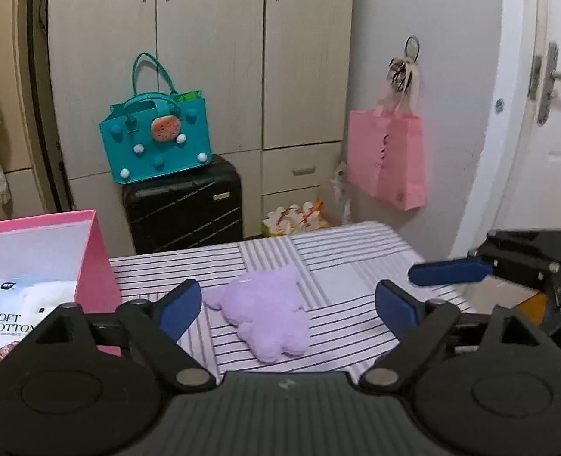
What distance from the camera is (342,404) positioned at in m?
0.05

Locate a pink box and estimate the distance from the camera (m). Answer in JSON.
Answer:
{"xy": [97, 258], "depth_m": 0.247}

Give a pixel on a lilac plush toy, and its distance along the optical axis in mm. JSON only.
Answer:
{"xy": [270, 314], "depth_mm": 278}

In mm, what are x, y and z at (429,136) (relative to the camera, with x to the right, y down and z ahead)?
(422, -255, 819)

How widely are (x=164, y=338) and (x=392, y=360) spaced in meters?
0.06

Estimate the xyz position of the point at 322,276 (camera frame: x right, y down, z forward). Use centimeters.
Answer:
(4.9, 5.7, 37.4)

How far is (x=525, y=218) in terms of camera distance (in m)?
0.79

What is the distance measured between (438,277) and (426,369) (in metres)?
0.15

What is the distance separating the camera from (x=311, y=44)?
1011 millimetres

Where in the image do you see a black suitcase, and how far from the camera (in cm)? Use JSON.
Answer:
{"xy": [184, 206], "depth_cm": 89.1}

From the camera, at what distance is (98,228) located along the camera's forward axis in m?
0.27

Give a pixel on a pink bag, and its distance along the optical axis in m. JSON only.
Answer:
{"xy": [385, 158], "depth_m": 0.924}

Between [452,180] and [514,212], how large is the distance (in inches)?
9.46

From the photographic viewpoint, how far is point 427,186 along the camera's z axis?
863 millimetres

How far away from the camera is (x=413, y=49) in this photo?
799 millimetres

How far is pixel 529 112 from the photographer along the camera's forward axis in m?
0.60

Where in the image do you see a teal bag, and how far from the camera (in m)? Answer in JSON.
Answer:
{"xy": [156, 137], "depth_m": 0.780}

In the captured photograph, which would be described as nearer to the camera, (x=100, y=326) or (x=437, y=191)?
(x=100, y=326)

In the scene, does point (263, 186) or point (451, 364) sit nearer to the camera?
point (451, 364)

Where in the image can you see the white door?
(560, 115)

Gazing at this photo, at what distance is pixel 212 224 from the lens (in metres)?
0.96

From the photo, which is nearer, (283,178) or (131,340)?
(131,340)

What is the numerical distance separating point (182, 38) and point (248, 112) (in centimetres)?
34.7
